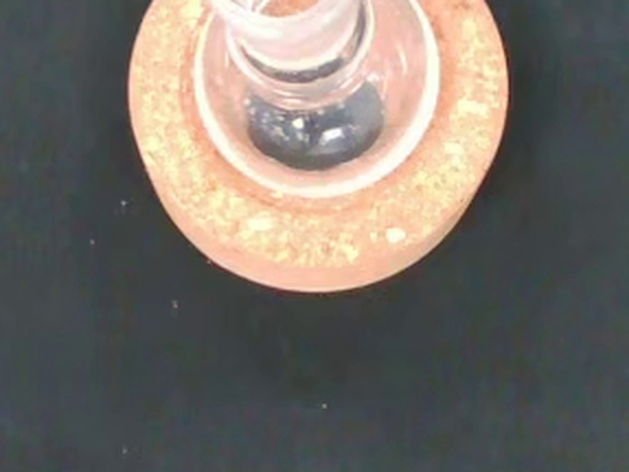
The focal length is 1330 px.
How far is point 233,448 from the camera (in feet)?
0.939

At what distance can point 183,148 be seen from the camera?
27.2 cm

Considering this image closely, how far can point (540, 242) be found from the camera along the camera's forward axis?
29.7 centimetres

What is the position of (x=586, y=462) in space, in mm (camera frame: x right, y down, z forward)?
(57, 47, 287)

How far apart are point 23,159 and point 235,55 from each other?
3.16 inches

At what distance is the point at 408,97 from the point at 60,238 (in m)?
0.085

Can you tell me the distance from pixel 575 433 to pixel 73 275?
113 mm

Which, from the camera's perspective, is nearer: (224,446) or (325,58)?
(325,58)

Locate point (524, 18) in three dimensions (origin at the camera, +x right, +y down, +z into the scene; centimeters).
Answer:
(4.7, -4.9, 30.9)

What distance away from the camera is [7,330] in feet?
0.956

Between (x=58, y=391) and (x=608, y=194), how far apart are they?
128mm

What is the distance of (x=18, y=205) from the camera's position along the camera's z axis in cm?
29.8

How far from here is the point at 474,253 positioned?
29.6 cm

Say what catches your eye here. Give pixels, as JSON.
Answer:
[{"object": "small clear round-bottom flask", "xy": [305, 80]}, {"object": "cork ring stand", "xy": [389, 200]}]

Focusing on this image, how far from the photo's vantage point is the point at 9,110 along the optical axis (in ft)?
0.993

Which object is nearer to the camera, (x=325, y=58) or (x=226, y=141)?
(x=325, y=58)

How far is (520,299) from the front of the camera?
11.58 inches

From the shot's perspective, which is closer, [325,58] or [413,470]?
[325,58]
